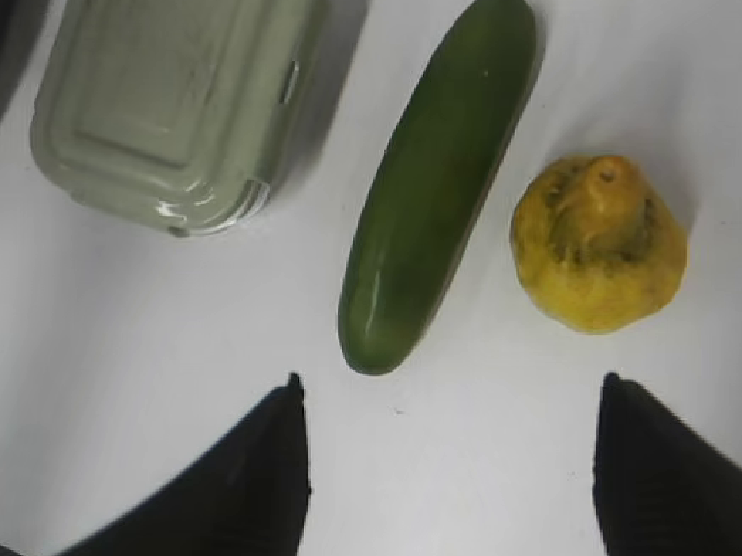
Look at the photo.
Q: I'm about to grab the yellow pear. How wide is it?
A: 0.062 m
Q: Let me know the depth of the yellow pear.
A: 0.244 m
